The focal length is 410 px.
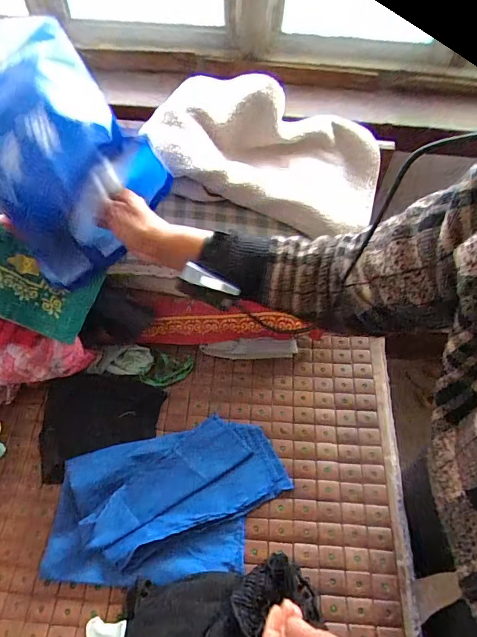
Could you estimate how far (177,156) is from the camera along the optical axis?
649mm

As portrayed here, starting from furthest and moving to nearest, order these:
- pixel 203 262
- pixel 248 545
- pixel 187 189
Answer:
1. pixel 187 189
2. pixel 248 545
3. pixel 203 262

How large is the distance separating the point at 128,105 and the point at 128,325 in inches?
17.66

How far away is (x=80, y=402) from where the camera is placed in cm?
73.9

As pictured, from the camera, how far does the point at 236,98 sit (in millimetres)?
756

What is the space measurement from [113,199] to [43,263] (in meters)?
0.206

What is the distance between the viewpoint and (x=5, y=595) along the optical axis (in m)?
0.598

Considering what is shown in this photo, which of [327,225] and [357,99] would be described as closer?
[327,225]

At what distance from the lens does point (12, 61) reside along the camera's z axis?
0.490 meters

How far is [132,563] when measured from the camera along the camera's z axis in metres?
0.599

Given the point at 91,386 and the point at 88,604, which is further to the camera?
the point at 91,386

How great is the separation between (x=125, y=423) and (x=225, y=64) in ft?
2.438

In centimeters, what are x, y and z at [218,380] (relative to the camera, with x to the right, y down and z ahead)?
(-3.7, 11.8, 77.7)

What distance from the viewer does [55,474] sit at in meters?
0.692

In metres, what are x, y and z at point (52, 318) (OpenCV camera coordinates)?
(-0.306, 0.001, 0.673)

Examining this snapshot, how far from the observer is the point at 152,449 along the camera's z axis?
26.72 inches

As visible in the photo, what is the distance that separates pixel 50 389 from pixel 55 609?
33.5 cm

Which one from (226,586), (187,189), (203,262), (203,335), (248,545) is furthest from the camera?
(203,335)

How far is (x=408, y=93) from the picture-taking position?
81.0 centimetres

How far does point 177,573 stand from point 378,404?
43.7cm

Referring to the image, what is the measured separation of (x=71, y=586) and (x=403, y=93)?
40.87 inches

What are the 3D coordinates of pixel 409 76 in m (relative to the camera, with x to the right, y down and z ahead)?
(0.339, -0.479, 0.812)

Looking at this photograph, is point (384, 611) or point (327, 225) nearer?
point (384, 611)
